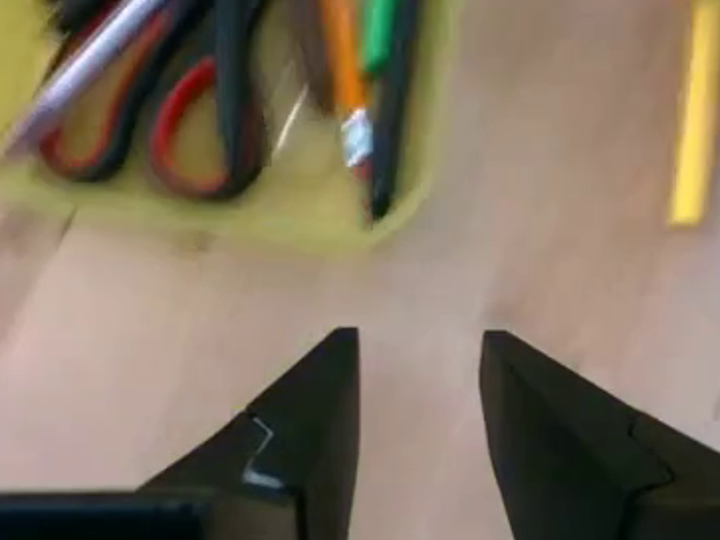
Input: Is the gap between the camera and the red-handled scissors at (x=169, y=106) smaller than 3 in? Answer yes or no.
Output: No.
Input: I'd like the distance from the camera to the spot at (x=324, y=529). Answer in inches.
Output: 2.8 in.
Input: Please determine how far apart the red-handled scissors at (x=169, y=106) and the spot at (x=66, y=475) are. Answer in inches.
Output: 4.5 in.
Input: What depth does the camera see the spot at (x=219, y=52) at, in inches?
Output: 7.7 in.
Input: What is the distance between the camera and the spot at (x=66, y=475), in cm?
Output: 19.1 cm.
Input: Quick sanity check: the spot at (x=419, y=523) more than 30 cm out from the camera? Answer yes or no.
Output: No.
